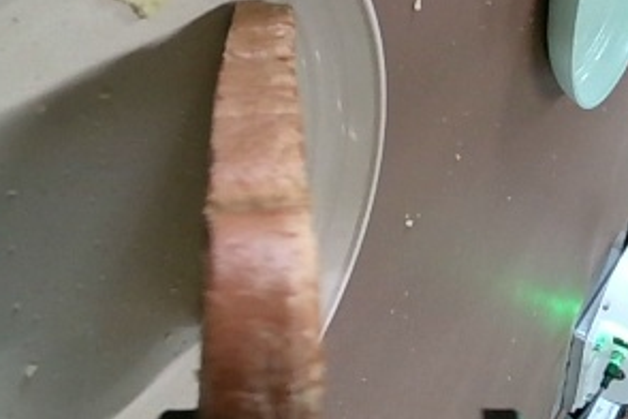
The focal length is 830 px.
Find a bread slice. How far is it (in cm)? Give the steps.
Pixel: (261, 319)
Edges: (204, 320), (320, 324)
Size in pixels = sqrt((320 - 204)^2 + (324 - 320)^2) = 116 px
Physical size ≈ 1.9 cm
Depth = focal length * physical size / size in pixels = 830 * 1.9 / 116 = 13.6 cm
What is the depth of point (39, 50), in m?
0.181
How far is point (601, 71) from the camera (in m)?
0.564
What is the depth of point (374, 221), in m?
0.377
